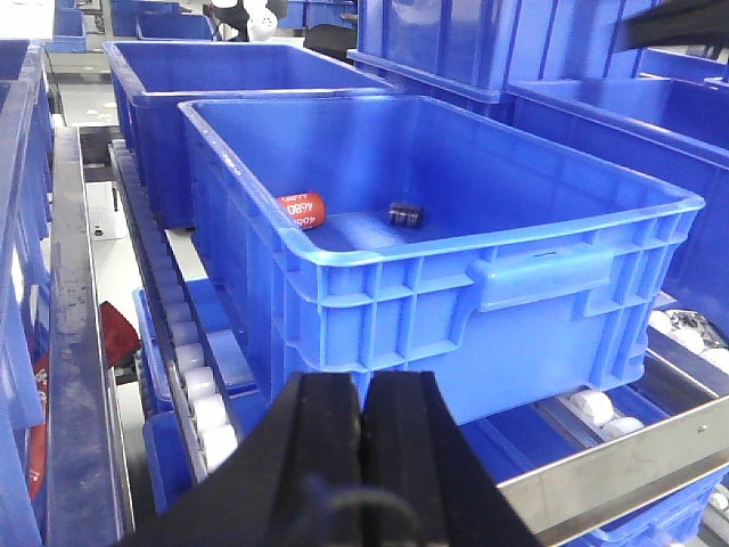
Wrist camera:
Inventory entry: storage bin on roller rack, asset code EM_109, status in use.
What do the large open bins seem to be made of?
They seem to be made of hard moulded plastic.
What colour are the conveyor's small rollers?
White
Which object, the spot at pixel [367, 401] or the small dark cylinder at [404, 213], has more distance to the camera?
The small dark cylinder at [404, 213]
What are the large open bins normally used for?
They are normally used for storing and carrying parts or goods.
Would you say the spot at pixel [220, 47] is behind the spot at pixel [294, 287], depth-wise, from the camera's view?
Yes
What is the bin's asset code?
The bin's asset code is EM_109.
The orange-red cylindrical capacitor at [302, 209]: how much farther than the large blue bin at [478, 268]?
360 millimetres
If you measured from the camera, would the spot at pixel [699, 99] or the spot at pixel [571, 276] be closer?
The spot at pixel [571, 276]
